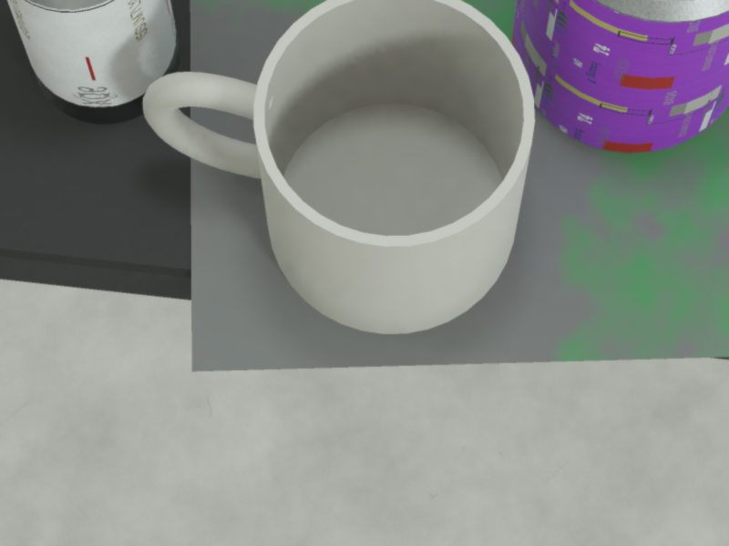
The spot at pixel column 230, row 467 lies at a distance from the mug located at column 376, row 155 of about eighty-four centimetres.
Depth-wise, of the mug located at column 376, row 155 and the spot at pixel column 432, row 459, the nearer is the mug located at column 376, row 155.
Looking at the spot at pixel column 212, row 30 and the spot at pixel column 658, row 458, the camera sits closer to the spot at pixel column 212, row 30.
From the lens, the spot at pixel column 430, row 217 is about seventy-one centimetres away.
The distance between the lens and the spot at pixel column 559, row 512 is one hundred fifty-two centimetres.
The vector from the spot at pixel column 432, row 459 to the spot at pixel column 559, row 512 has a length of nine centimetres.
